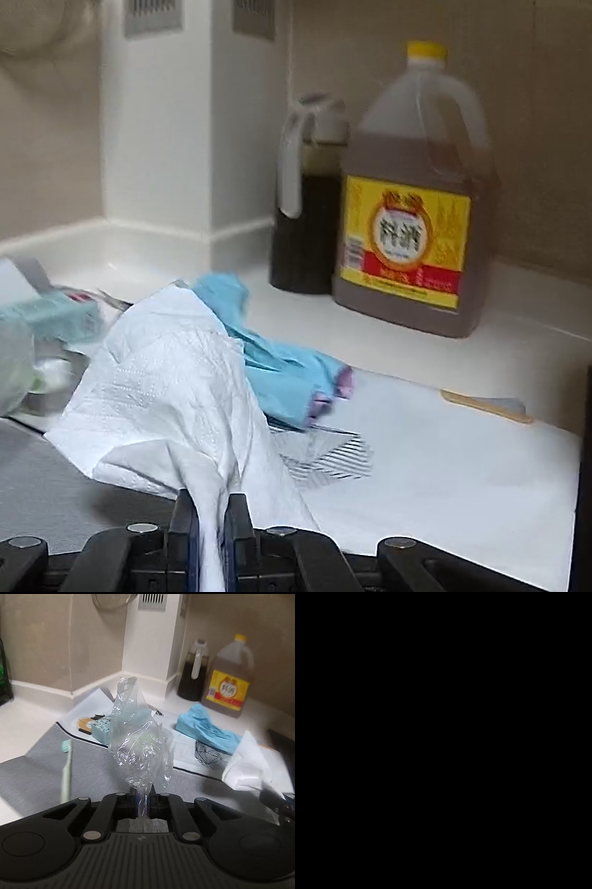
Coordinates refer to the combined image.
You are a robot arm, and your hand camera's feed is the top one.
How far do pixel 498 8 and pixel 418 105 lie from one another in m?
0.168

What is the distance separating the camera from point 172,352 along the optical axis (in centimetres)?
17.1

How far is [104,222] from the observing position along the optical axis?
1.913 ft

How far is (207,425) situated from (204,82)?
1.389 feet

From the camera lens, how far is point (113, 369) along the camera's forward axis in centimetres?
17.0

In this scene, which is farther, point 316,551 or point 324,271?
point 324,271

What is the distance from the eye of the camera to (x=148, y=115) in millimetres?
530

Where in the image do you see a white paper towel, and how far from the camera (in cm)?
[175, 394], 15.9 cm

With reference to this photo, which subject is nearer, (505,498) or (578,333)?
(505,498)

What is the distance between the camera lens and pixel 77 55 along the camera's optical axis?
50.6cm

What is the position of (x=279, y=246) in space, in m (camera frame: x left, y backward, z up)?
(0.016, -0.554, 0.051)

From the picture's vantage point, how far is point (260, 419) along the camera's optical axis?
0.160 m

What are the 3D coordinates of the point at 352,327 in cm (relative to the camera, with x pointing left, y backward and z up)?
(-5.1, -48.4, -2.7)

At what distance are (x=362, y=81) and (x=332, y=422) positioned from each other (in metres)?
0.416

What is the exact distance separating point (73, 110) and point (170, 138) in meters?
0.114

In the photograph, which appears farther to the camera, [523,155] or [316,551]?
[523,155]

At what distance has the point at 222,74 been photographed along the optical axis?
50.1 centimetres

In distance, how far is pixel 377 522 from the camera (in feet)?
0.708
